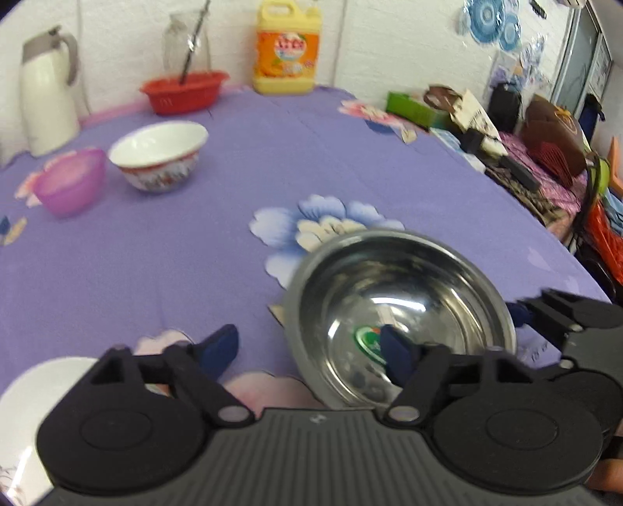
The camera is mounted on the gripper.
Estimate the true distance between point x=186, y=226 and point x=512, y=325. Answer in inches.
Roughly 10.4 in in a straight line.
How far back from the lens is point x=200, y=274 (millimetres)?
It's about 206 mm away.
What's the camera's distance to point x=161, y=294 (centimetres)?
That's 18.8 cm.
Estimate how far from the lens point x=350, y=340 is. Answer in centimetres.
The camera is 17.0 cm from point x=350, y=340.
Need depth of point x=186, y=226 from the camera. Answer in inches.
Looks like 9.5 in.
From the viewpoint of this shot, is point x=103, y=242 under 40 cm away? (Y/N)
Y
